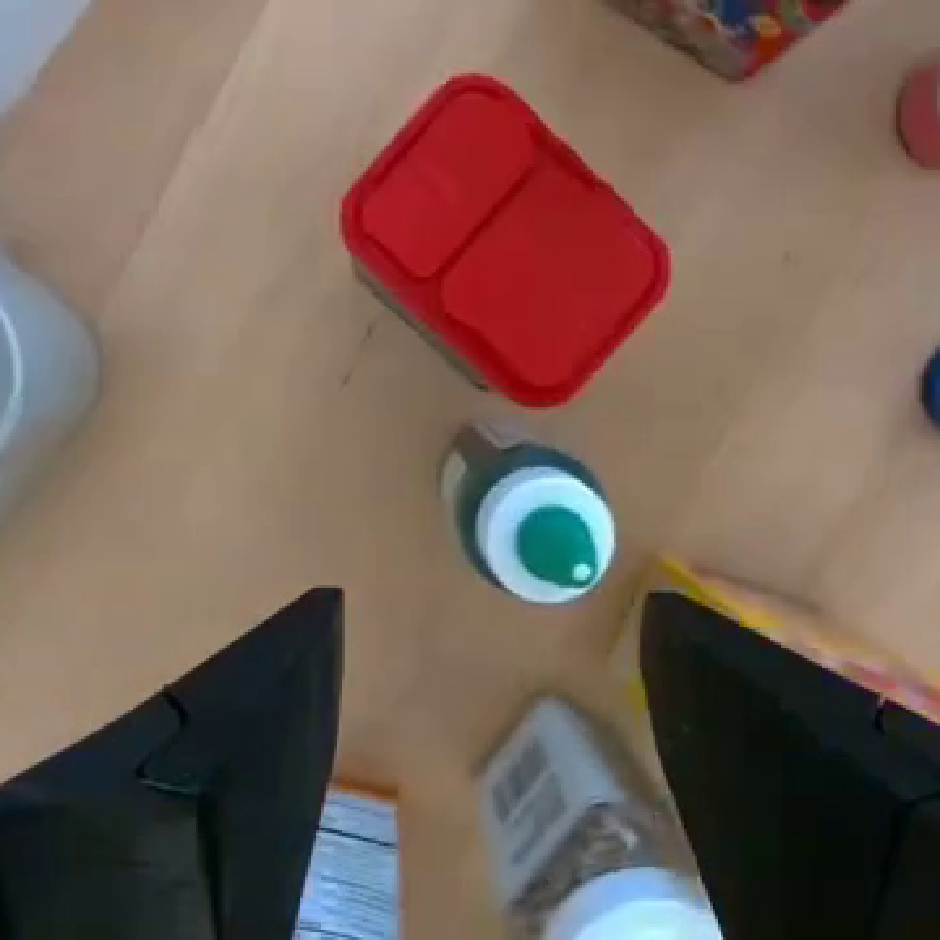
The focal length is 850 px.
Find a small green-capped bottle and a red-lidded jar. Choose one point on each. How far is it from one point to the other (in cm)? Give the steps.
Small green-capped bottle: at (541, 531), depth ≈ 17.0 cm
Red-lidded jar: at (502, 236), depth ≈ 17.9 cm
Offset across the image ≈ 6.2 cm
Depth offset = 17.9 − 17.0 = 0.9 cm
Distance = √(offset across the image² + depth offset²) = √(6.2² + 0.9²) = 6.3 cm
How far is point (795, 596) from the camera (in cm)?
27.9
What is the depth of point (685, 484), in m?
0.273
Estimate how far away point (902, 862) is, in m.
0.057
